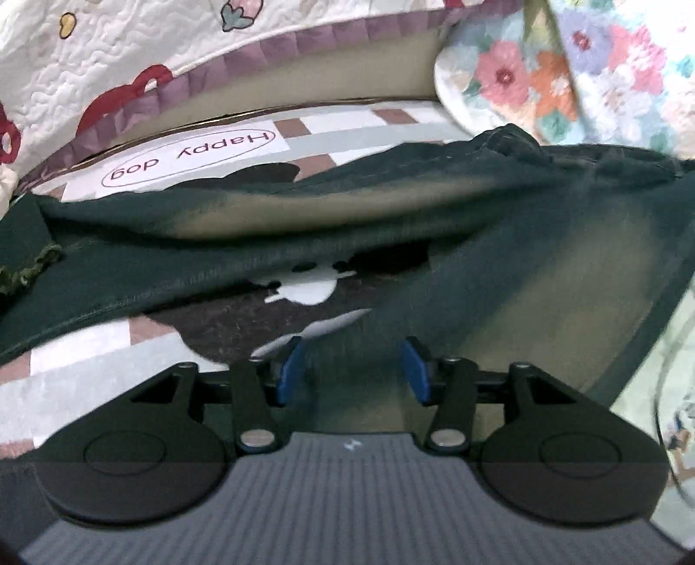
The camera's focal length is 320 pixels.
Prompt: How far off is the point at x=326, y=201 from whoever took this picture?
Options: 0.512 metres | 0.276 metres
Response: 0.276 metres

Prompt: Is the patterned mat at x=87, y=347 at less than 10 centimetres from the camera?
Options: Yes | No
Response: No

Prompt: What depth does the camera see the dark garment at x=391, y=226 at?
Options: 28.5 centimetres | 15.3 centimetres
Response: 28.5 centimetres

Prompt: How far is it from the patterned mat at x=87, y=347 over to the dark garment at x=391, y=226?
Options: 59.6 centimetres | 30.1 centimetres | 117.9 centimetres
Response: 30.1 centimetres

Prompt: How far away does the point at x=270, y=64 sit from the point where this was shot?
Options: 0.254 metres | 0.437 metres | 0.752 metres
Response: 0.437 metres

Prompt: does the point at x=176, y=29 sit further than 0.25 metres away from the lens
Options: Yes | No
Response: Yes

